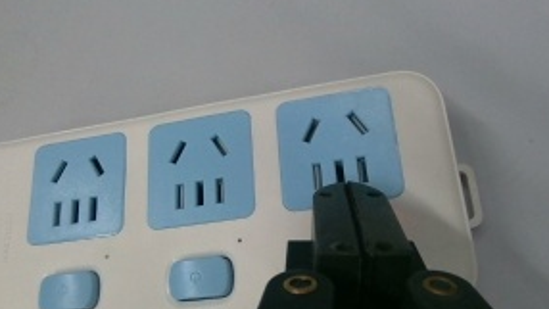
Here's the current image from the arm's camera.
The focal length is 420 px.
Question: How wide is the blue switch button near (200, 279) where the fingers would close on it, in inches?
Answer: About 0.4 inches

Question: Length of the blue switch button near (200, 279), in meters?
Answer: About 0.018 meters

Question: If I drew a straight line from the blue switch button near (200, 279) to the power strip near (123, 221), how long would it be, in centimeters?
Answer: About 3.2 centimeters

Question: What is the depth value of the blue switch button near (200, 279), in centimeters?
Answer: About 11.6 centimeters

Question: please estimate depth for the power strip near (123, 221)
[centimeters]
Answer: About 12.6 centimeters

